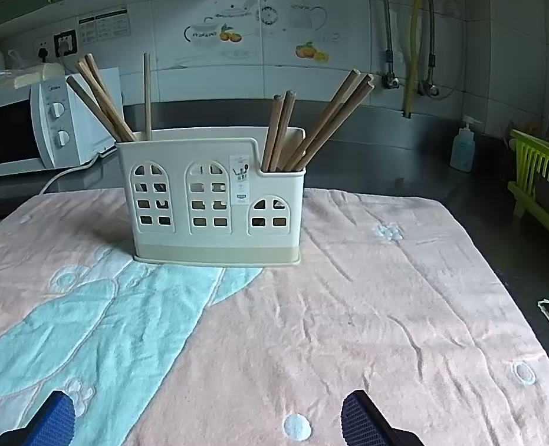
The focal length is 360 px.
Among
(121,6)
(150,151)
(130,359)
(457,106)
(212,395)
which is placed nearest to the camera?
(212,395)

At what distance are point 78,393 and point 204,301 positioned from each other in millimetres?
150

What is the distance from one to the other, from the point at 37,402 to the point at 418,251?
45.9 cm

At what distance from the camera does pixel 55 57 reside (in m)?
1.002

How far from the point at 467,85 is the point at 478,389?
1.063 meters

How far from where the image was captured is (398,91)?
107.3cm

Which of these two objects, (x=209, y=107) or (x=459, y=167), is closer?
(x=459, y=167)

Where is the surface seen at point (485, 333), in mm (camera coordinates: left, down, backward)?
(-220, 97, -314)

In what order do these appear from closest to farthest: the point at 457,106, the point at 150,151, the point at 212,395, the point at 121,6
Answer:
1. the point at 212,395
2. the point at 150,151
3. the point at 121,6
4. the point at 457,106

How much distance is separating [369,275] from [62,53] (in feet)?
3.935

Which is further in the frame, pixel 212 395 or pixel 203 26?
pixel 203 26

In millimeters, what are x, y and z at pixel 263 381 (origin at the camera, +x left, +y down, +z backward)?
(6, 118, -255)

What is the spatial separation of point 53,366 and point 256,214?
0.810ft

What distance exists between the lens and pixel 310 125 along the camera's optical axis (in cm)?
111.8

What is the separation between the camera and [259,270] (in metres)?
0.396

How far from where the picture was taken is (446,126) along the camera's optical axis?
108.5 cm

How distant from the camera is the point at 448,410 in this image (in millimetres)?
234

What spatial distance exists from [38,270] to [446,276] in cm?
50.0

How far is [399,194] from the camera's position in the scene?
69.1cm

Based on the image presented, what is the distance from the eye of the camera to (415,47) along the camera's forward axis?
3.214ft

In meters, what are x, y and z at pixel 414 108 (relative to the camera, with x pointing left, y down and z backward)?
(-0.461, -0.384, -1.087)

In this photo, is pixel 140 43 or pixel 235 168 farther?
pixel 140 43

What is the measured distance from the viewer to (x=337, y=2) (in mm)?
962
